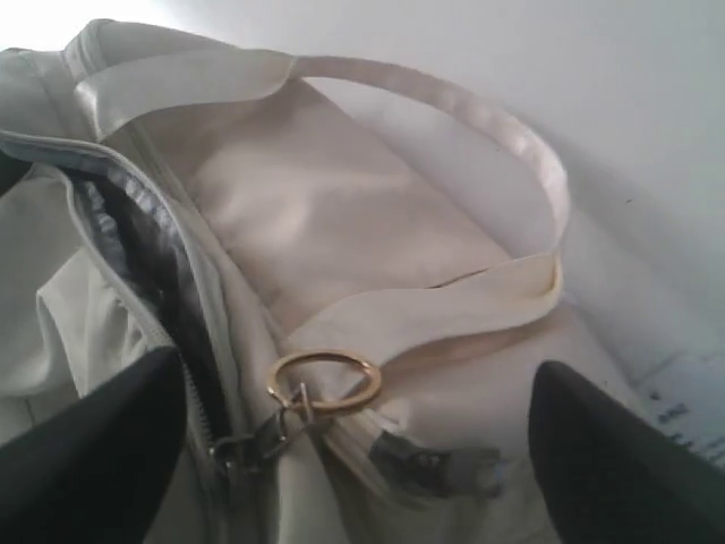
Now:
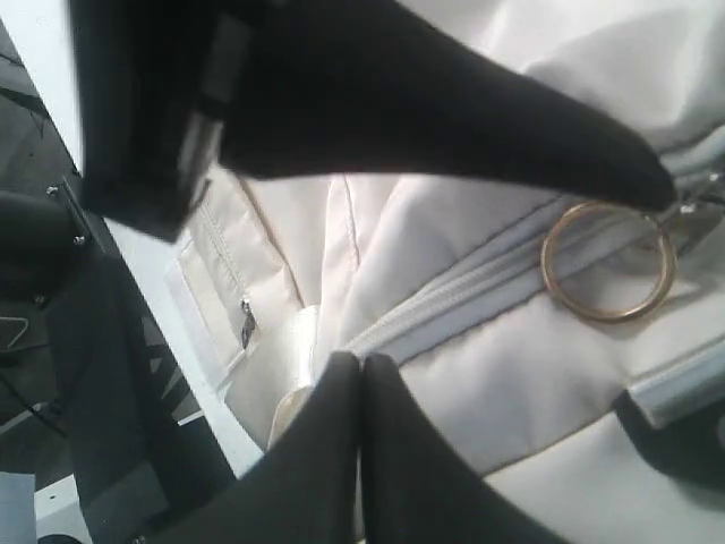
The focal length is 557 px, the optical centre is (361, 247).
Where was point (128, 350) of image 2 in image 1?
out of view
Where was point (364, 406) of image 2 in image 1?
on the gripper
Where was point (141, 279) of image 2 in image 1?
out of view
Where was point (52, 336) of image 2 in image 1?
out of view
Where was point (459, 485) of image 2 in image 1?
on the gripper
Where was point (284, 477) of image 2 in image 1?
on the gripper
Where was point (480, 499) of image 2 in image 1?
on the gripper
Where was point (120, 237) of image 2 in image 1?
out of view
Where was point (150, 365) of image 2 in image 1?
out of view
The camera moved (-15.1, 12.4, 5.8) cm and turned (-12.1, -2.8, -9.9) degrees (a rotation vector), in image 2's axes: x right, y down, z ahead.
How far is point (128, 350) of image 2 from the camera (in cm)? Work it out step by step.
In image 1: out of view, so can't triangulate
Depth by eye ≈ 49.5 cm
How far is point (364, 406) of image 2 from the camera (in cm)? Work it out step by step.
In image 1: it moves with the camera, so can't triangulate
Depth by eye ≈ 9.5 cm
